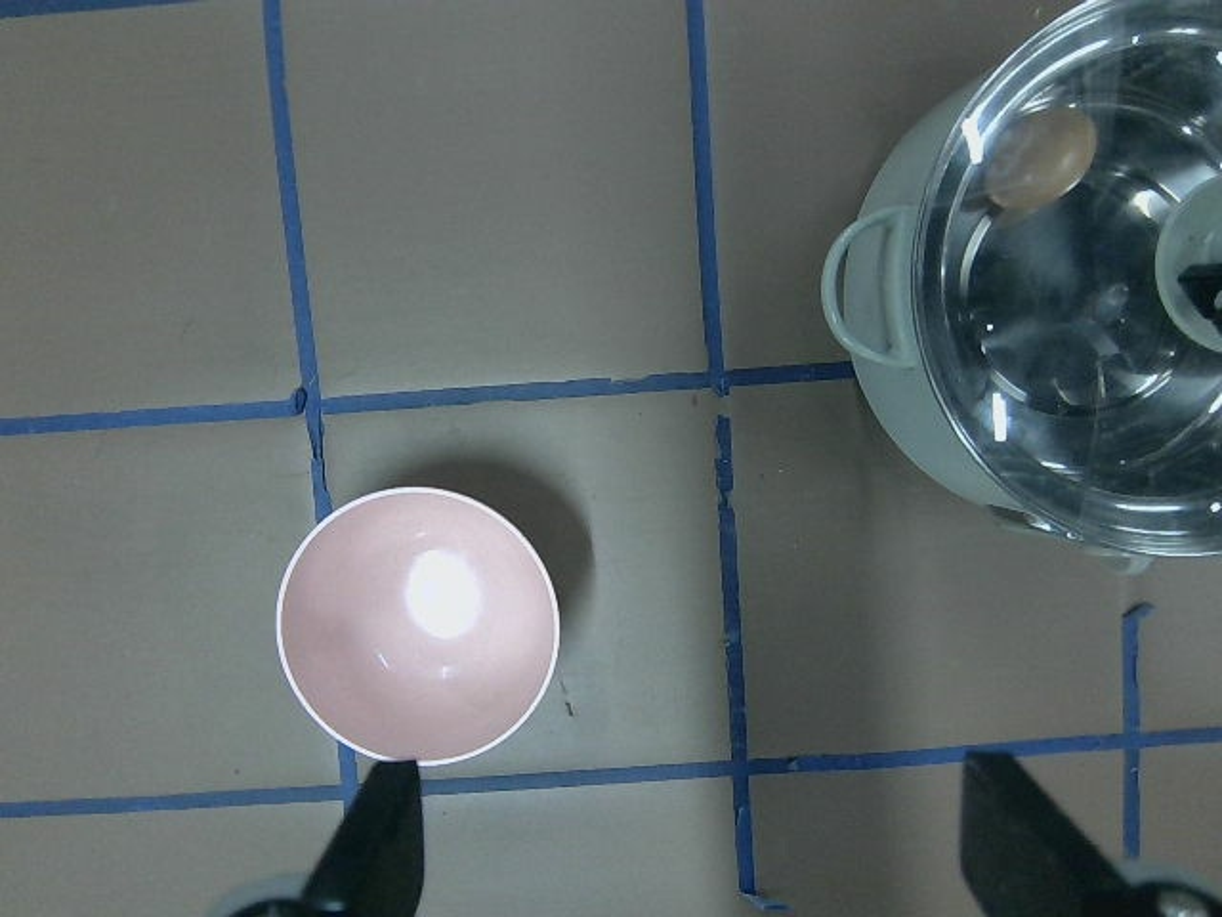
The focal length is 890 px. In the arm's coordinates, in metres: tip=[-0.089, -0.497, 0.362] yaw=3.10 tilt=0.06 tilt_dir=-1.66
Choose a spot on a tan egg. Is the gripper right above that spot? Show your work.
Tan egg: pixel (1041, 153)
Going straight down, the gripper lands at: (640, 525)
Gap right in the picture: about 0.197 m
Gap up in the picture: about 0.189 m
Picture right, in the arm's axes = (cos(yaw), sin(yaw)) = (cos(3.10), sin(3.10)) = (-0.999, 0.042)
Picture up, in the arm's axes = (-sin(yaw), cos(yaw)) = (-0.042, -0.999)
Move = gap right * picture right + gap up * picture up = 0.197 * (-0.999, 0.042) + 0.189 * (-0.042, -0.999) = (-0.205, -0.181) m
Target = tip + move = (-0.089, -0.497) + (-0.205, -0.181) = (-0.294, -0.678) m
Length of the move = sqrt((-0.205)^2 + (-0.181)^2) = 0.273 m
Lined up (within 0.02 m)? 0.273 >= 0.02, so no
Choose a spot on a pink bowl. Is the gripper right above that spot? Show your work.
Pink bowl: pixel (417, 619)
Going straight down, the gripper lands at: (640, 525)
Gap right in the picture: about -0.134 m
Gap up in the picture: about -0.055 m
Picture right, in the arm's axes = (cos(yaw), sin(yaw)) = (cos(3.10), sin(3.10)) = (-0.999, 0.042)
Picture up, in the arm's axes = (-sin(yaw), cos(yaw)) = (-0.042, -0.999)
Move = gap right * picture right + gap up * picture up = -0.134 * (-0.999, 0.042) + (-0.055) * (-0.042, -0.999) = (0.136, 0.049) m
Target = tip + move = (-0.089, -0.497) + (0.136, 0.049) = (0.047, -0.448) m
Length of the move = sqrt(0.136^2 + 0.049^2) = 0.145 m
Lined up (within 0.02 m)? 0.145 >= 0.02, so no
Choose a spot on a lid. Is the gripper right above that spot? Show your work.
Lid: pixel (1072, 228)
Going straight down, the gripper lands at: (640, 525)
Gap right in the picture: about 0.231 m
Gap up in the picture: about 0.161 m
Picture right, in the arm's axes = (cos(yaw), sin(yaw)) = (cos(3.10), sin(3.10)) = (-0.999, 0.042)
Picture up, in the arm's axes = (-sin(yaw), cos(yaw)) = (-0.042, -0.999)
Move = gap right * picture right + gap up * picture up = 0.231 * (-0.999, 0.042) + 0.161 * (-0.042, -0.999) = (-0.238, -0.151) m
Target = tip + move = (-0.089, -0.497) + (-0.238, -0.151) = (-0.327, -0.648) m
Length of the move = sqrt((-0.238)^2 + (-0.151)^2) = 0.282 m
Lined up (within 0.02 m)? 0.282 >= 0.02, so no
